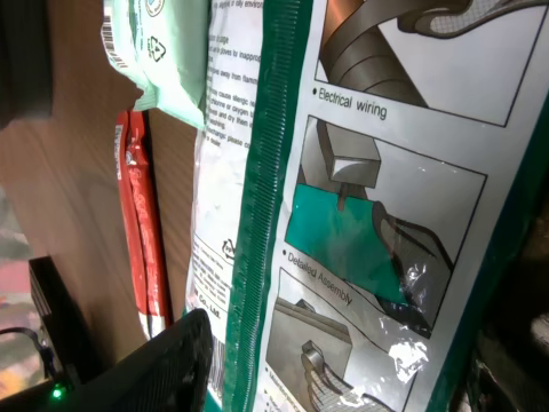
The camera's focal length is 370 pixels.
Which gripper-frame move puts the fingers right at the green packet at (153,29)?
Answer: left: 0.067 meters, up: 0.074 meters, forward: 0.081 meters
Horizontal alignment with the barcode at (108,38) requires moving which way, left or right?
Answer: left
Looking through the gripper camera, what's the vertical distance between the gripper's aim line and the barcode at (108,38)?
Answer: up: 0.070 meters
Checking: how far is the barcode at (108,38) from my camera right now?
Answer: 0.167 meters
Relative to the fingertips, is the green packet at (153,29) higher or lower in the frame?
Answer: higher
